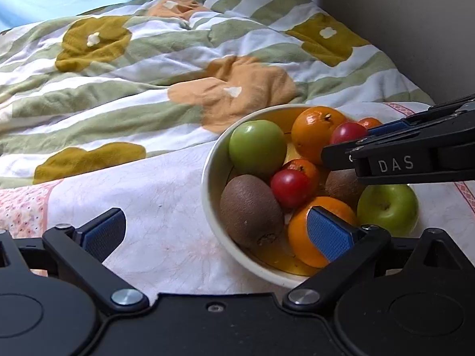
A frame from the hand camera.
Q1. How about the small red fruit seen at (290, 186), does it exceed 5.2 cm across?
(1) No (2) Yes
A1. (1) No

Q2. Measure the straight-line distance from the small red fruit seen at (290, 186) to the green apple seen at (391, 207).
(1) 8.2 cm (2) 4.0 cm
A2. (1) 8.2 cm

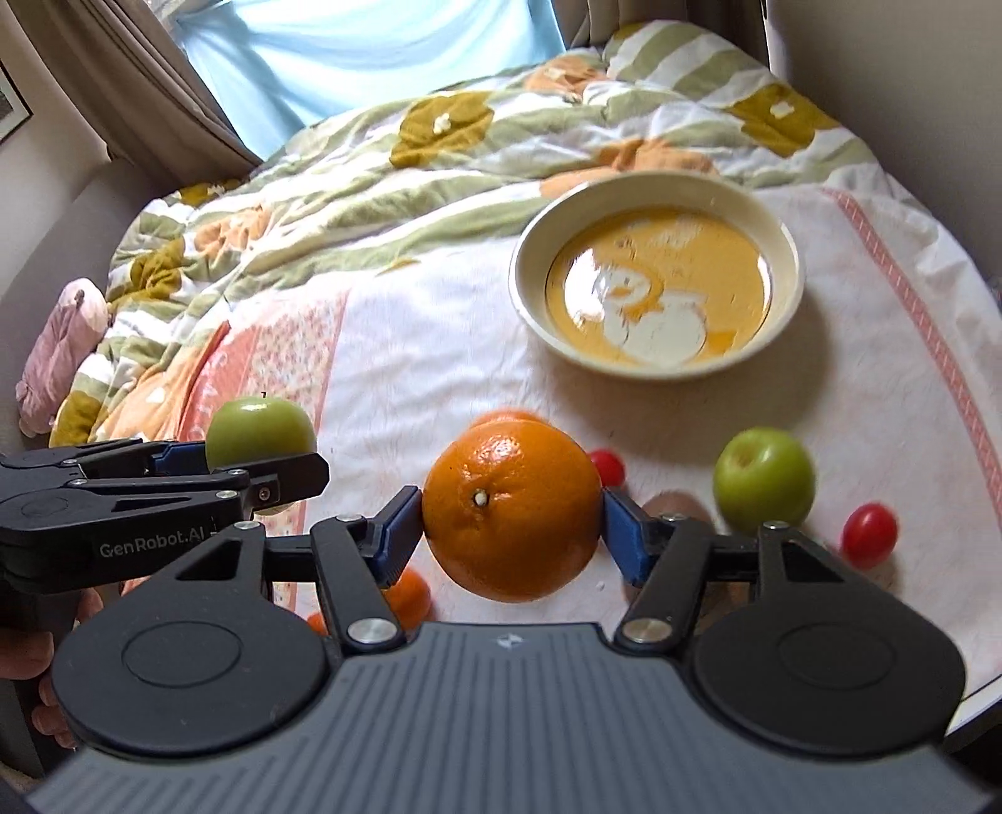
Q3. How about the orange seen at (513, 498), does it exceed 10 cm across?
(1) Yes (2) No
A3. (2) No

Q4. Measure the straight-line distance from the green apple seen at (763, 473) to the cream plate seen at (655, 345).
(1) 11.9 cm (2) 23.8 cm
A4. (1) 11.9 cm

